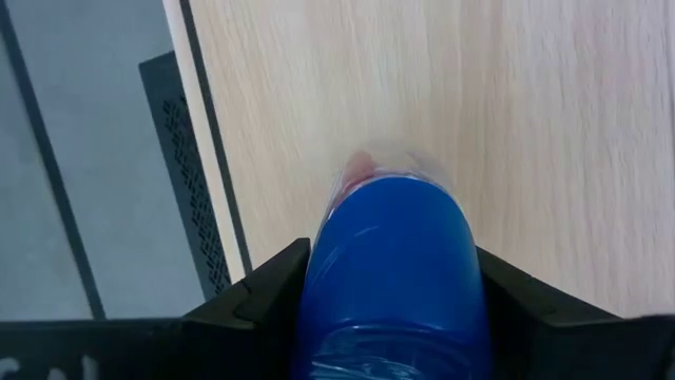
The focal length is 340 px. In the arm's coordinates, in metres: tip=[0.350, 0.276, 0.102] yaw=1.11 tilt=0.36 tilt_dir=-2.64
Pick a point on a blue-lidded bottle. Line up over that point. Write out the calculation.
Blue-lidded bottle: pixel (389, 277)
Going straight down, the gripper lands at: (372, 253)
Error right in the image ≈ 0.012 m
Error up in the image ≈ 0.008 m, ignoring height (the point only appears below the landing spot because of the viewpoint)
Image right, in the arm's axes = (cos(yaw), sin(yaw)) = (cos(1.11), sin(1.11)) = (0.445, 0.896)
Image up, in the arm's axes = (-sin(yaw), cos(yaw)) = (-0.896, 0.445)
Move = error right * image right + error up * image up = 0.012 * (0.445, 0.896) + 0.008 * (-0.896, 0.445) = (-0.002, 0.014) m
Goal = tip + move = (0.350, 0.276) + (-0.002, 0.014) = (0.348, 0.290) m
Distance to move = sqrt((-0.002)^2 + 0.014^2) = 0.014 m
Lined up already (within 0.02 m)? 0.014 < 0.02, so yes
